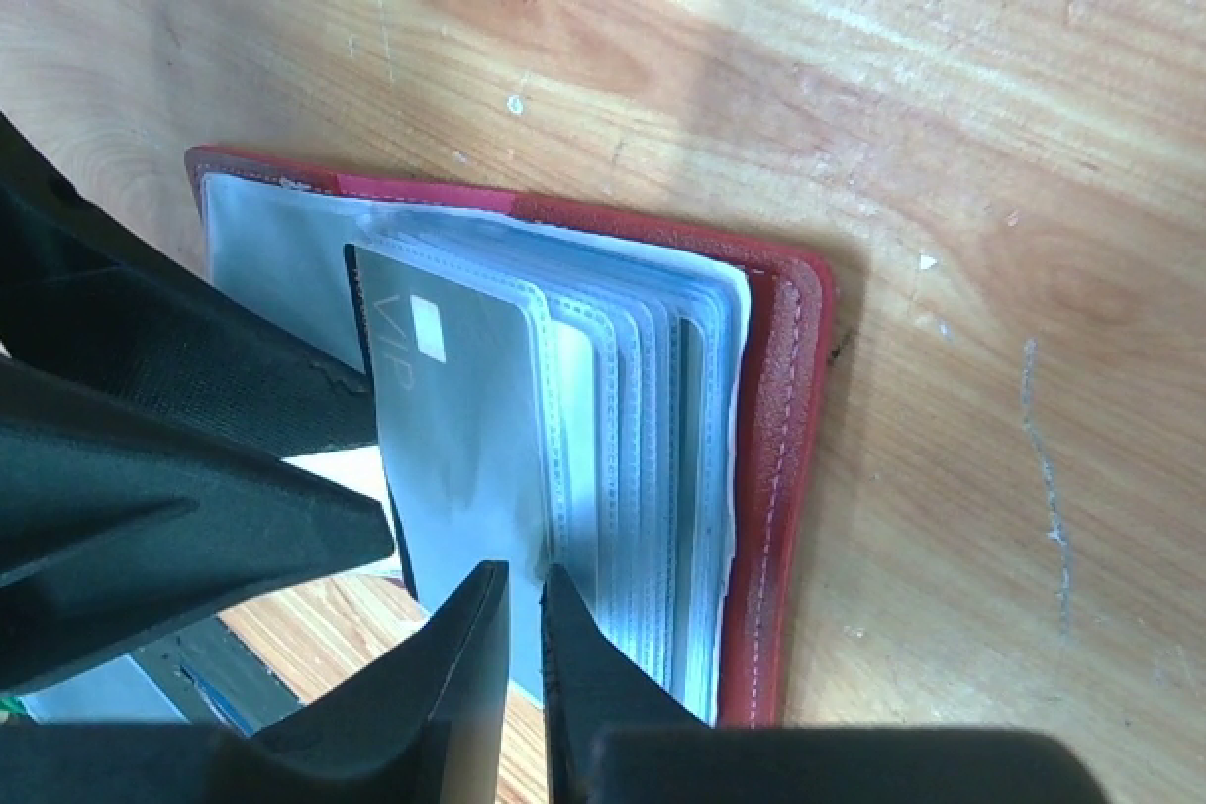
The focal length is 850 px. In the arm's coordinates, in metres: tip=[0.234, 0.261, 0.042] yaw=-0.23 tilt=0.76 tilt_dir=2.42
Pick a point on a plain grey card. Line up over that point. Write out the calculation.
Plain grey card: at (448, 335)
Going straight down, the gripper lands at: (540, 567)
Offset right in the image: about -0.020 m
Offset up in the image: about 0.038 m
Image right, in the arm's axes = (cos(yaw), sin(yaw)) = (cos(-0.23), sin(-0.23)) = (0.974, -0.228)
Image up, in the arm's axes = (-sin(yaw), cos(yaw)) = (0.228, 0.974)
Move = offset right * image right + offset up * image up = -0.020 * (0.974, -0.228) + 0.038 * (0.228, 0.974) = (-0.011, 0.042) m
New position = tip + move = (0.234, 0.261) + (-0.011, 0.042) = (0.223, 0.303) m
Length of the move = sqrt((-0.011)^2 + 0.042^2) = 0.043 m
Lined up already (within 0.02 m)? 0.043 >= 0.02, so no
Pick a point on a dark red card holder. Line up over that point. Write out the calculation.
Dark red card holder: at (793, 288)
Going straight down, the gripper lands at: (540, 567)
Offset right in the image: about 0.032 m
Offset up in the image: about 0.055 m
Image right, in the arm's axes = (cos(yaw), sin(yaw)) = (cos(-0.23), sin(-0.23)) = (0.974, -0.228)
Image up, in the arm's axes = (-sin(yaw), cos(yaw)) = (0.228, 0.974)
Move = offset right * image right + offset up * image up = 0.032 * (0.974, -0.228) + 0.055 * (0.228, 0.974) = (0.044, 0.046) m
New position = tip + move = (0.234, 0.261) + (0.044, 0.046) = (0.278, 0.307) m
Length of the move = sqrt(0.044^2 + 0.046^2) = 0.064 m
Lined up already (within 0.02 m)? 0.064 >= 0.02, so no
